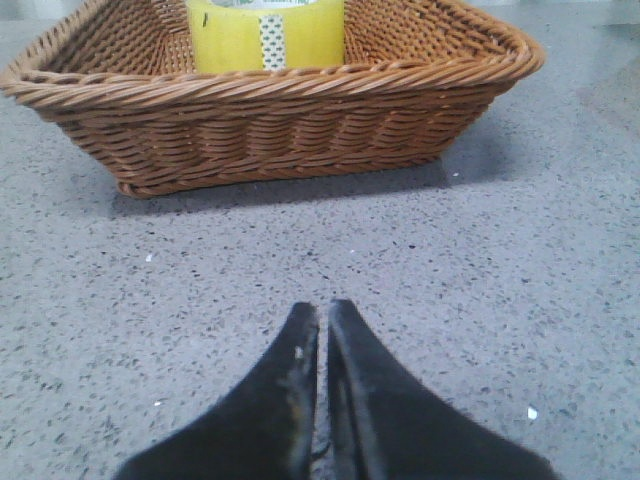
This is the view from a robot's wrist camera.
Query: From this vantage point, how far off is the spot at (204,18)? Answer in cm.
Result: approx. 32.2 cm
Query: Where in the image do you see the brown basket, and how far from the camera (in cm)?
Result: (299,120), 21.5 cm
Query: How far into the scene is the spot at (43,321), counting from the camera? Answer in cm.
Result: approx. 18.2 cm
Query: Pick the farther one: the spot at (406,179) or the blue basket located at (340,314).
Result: I can't spot any blue basket.
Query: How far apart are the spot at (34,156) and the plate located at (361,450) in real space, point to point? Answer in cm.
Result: I don't see the plate anywhere in the frame.
